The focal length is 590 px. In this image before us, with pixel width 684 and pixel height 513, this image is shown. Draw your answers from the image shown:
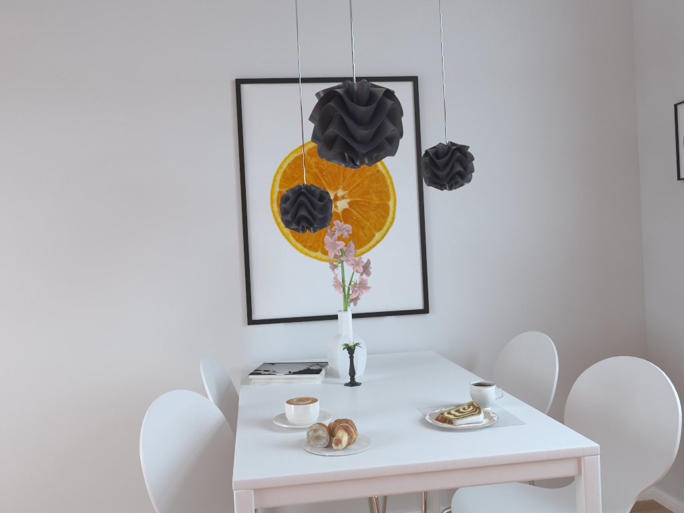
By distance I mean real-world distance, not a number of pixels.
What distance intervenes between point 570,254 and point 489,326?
504 millimetres

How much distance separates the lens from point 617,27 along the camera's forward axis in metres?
2.75

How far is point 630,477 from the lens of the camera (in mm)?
1702

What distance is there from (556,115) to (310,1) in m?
1.22

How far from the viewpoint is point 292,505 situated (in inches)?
101

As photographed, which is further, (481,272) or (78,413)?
(481,272)

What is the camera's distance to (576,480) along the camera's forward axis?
1383 mm

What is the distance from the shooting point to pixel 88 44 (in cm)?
246

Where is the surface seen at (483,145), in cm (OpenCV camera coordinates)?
(72, -47, 267)

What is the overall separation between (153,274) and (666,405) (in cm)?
191

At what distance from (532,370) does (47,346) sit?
1971mm

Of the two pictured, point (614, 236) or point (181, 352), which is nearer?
point (181, 352)

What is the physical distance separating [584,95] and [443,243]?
37.7 inches

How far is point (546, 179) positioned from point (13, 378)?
246 cm

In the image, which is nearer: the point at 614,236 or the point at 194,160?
the point at 194,160

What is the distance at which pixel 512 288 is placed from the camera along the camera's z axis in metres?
2.69

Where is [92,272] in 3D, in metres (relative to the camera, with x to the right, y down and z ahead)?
(-0.97, 0.09, 2.47)

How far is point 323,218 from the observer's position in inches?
73.4

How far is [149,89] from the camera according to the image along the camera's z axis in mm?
2493

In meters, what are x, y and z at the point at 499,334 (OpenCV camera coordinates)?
(0.79, 0.38, 2.68)

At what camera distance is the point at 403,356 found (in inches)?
98.7
